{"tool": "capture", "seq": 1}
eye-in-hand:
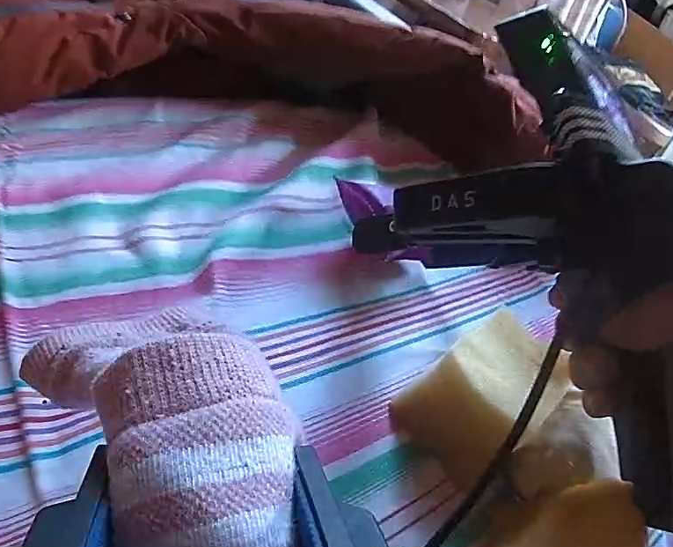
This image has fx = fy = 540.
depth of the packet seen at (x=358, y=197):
30.4 cm
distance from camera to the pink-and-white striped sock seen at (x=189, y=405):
9.8 cm
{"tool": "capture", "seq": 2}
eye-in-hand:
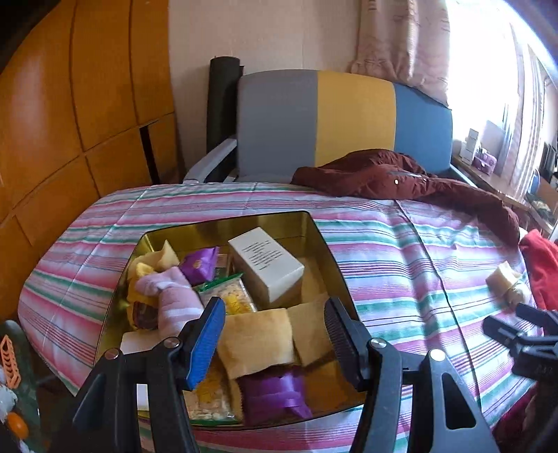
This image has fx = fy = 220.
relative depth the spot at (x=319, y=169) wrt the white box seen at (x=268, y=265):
20.2 cm
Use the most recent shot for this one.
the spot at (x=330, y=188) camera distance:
44.4 cm
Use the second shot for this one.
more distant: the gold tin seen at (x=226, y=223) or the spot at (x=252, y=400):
The gold tin seen at (x=226, y=223)
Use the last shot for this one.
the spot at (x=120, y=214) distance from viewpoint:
45.4 cm
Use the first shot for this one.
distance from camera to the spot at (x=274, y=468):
9.8 cm
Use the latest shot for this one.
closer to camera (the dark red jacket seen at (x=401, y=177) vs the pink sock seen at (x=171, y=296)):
The pink sock
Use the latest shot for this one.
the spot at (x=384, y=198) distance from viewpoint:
44.2 cm
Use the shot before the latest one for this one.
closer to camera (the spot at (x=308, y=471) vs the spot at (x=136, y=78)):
The spot at (x=308, y=471)
